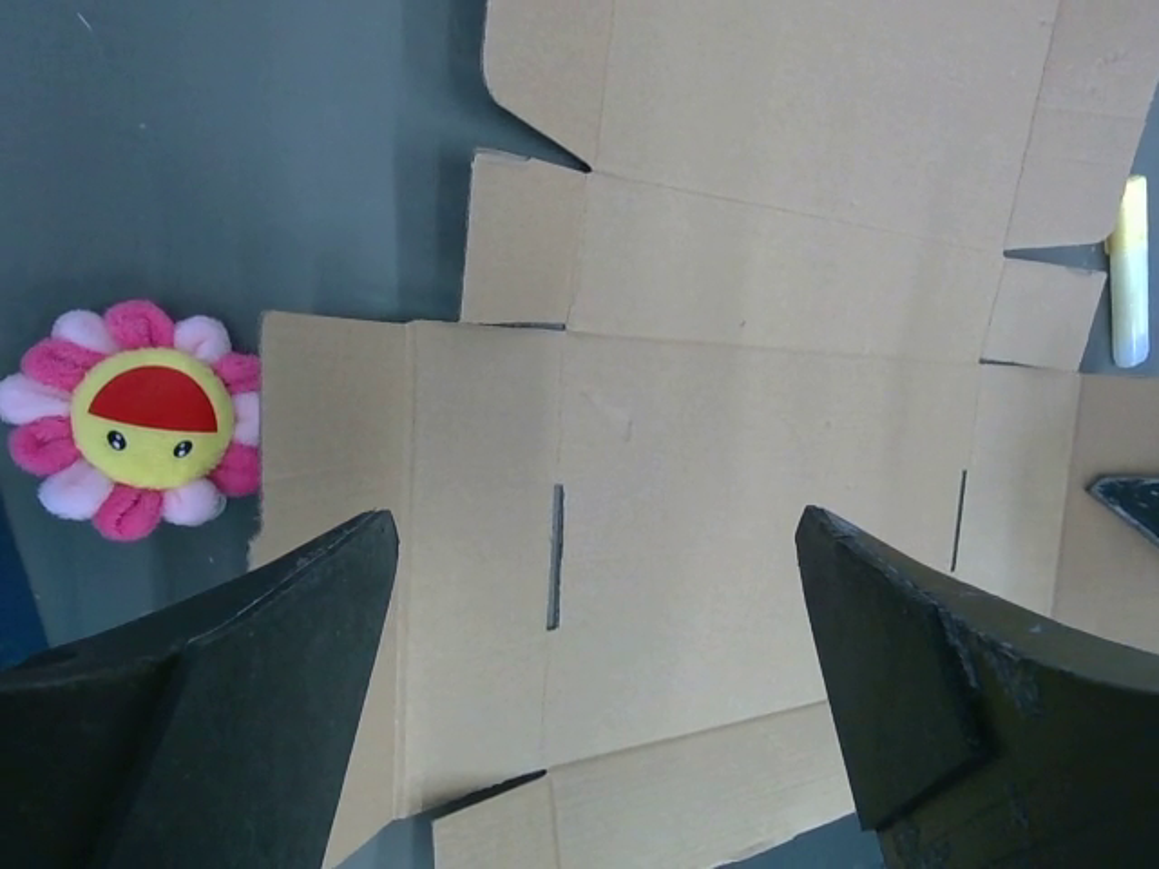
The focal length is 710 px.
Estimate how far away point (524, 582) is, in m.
0.28
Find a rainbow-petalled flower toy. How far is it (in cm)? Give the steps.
Pixel: (131, 408)
Edge pixels: (130, 301), (130, 540)
Span in pixels = 540 - 301 = 239 px
Actual span ≈ 6.8 cm
Depth = focal length * actual span / span in pixels = 710 * 6.8 / 239 = 20.2 cm
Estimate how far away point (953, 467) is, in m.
0.40
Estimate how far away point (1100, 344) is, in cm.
45.4
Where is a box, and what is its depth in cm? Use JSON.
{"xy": [770, 294], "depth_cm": 31.8}
